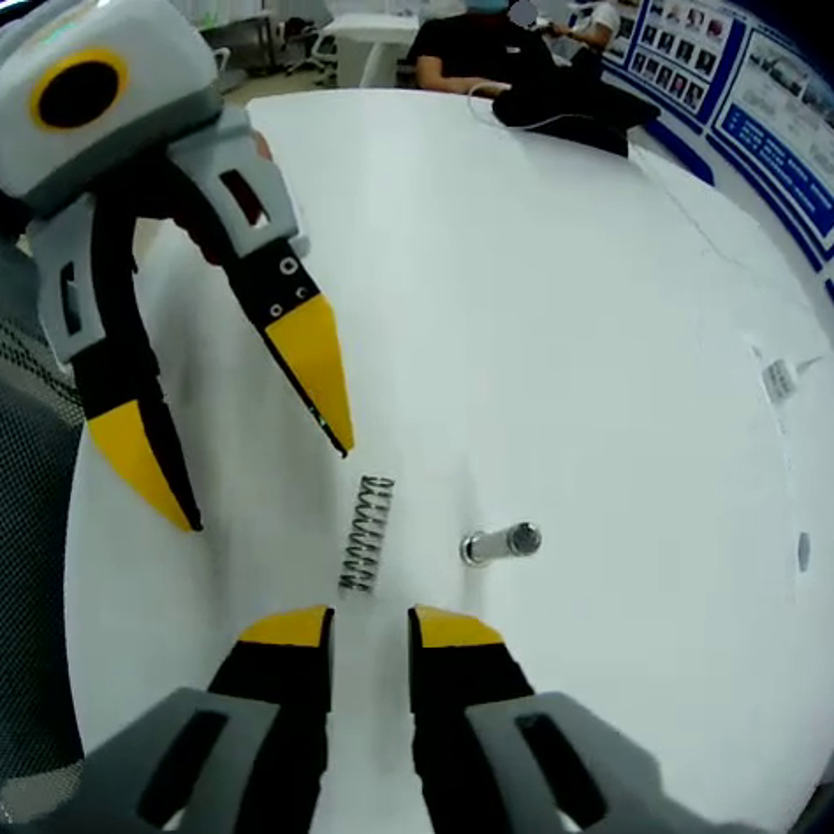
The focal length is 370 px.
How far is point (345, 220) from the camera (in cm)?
24.2
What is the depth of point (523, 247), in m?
0.237
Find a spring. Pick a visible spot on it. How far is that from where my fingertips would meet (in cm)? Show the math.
Where the fingertips would meet: at (383, 604), depth: about 12.5 cm
Spring: at (375, 491), depth: about 17.1 cm
Ahead = object depth - fingertip depth = 17.1 - 12.5 = 4.6 cm
Right of the fingertips: about -0.2 cm
Down from the fingertips: about -3.5 cm
Total distance = sqrt(ahead^2 + right^2 + down^2) = sqrt(4.6^2 + (-0.2)^2 + (-3.5)^2) = 5.8 cm
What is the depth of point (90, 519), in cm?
16.3
